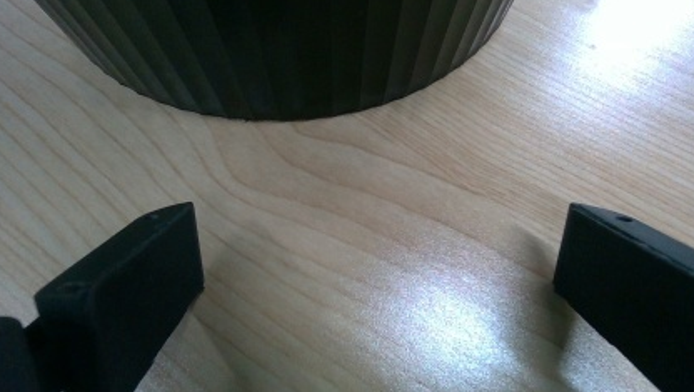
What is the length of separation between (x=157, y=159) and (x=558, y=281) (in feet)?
0.396

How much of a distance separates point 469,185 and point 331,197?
0.042 meters

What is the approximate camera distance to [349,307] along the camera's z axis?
94 millimetres

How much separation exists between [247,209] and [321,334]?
0.135ft

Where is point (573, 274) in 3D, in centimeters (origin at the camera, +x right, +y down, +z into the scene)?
(4.9, 1.7, 7.9)

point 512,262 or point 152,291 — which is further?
point 512,262

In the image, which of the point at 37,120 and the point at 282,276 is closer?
the point at 282,276

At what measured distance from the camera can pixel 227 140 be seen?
0.116m

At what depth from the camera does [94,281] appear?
5.5 centimetres

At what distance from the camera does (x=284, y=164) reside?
11.2 cm

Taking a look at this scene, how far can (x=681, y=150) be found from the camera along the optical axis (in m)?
0.114

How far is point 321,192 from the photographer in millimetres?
108

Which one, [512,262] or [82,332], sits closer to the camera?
[82,332]

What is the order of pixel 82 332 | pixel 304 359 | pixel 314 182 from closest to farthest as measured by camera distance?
1. pixel 82 332
2. pixel 304 359
3. pixel 314 182

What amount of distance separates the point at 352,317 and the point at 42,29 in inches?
6.30

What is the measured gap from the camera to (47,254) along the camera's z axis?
0.328 feet

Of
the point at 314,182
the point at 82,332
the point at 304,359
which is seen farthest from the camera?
the point at 314,182

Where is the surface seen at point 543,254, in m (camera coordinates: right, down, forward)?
(0.054, 0.016, 0.100)

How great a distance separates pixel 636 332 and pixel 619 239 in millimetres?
17

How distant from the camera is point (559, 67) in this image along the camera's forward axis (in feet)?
0.426

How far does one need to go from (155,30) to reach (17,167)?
75mm

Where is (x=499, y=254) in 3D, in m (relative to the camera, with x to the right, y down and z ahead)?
(0.042, 0.016, 0.100)

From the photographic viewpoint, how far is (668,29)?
0.453 feet
